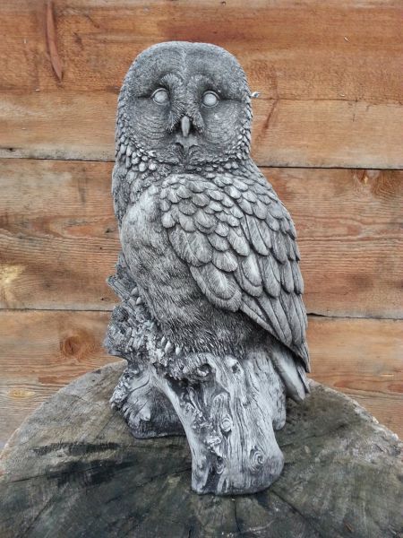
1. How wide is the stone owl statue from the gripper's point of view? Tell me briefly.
Edge to edge, the stone owl statue spans 0.190 m.
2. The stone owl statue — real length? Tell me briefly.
The object referred to as the stone owl statue is roughly 0.470 m long.
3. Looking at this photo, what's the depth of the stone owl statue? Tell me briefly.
The range from the camera to the stone owl statue is 0.799 m.
